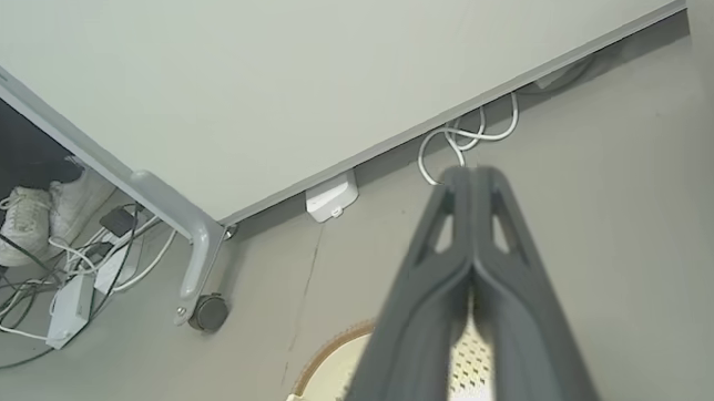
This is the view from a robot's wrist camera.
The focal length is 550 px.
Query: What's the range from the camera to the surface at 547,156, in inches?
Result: Its depth is about 30.7 inches.
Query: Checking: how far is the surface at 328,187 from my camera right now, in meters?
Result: The camera is 1.038 meters from the surface at 328,187.
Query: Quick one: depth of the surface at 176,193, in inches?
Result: 42.1 inches from the camera.
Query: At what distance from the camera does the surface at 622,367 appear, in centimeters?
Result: Close to 52.9 centimeters.
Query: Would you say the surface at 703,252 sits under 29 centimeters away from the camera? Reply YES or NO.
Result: NO.
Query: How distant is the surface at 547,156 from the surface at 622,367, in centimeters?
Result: It comes to 34.8 centimeters.
